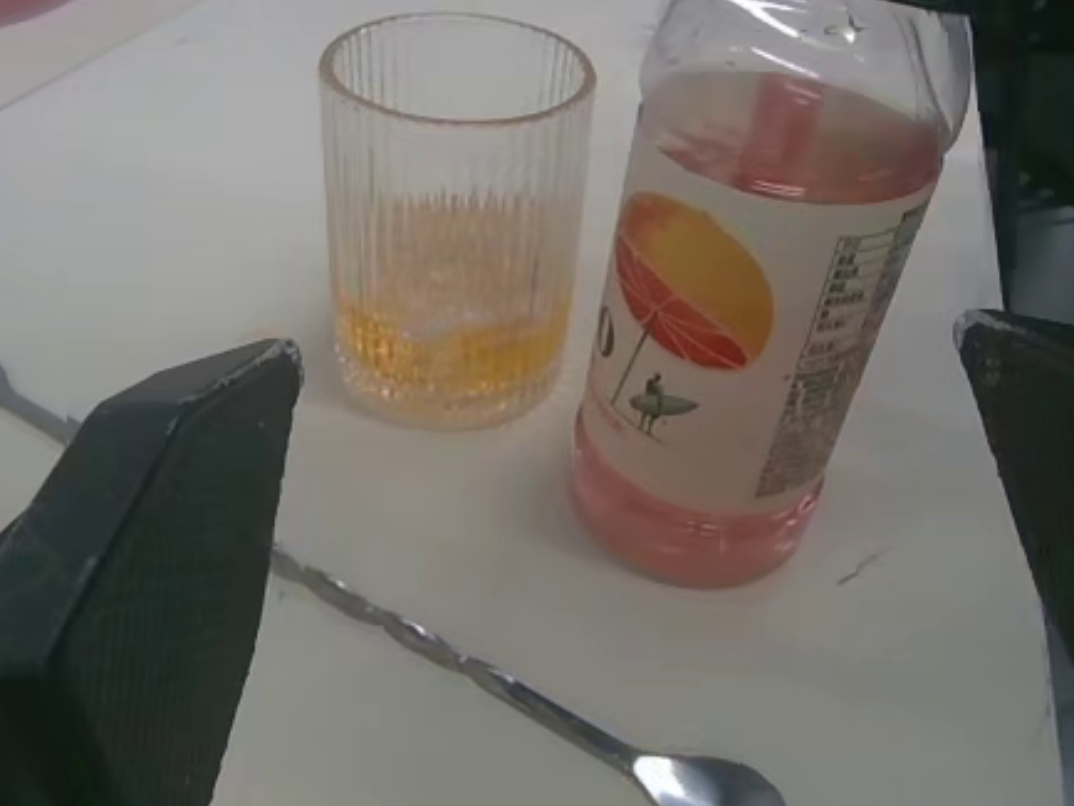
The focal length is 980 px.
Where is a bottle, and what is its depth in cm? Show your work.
Location: (803, 102)
Opposite edges: (643, 72), (935, 181)
Apparent span = sqrt((935 - 643)^2 + (181 - 72)^2) = 312 px
Physical span ≈ 5.7 cm
Depth = focal length * physical span / apparent span = 980 * 5.7 / 312 = 17.9 cm
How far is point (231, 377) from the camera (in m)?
0.084
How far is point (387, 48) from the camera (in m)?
0.262
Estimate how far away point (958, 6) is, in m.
0.172
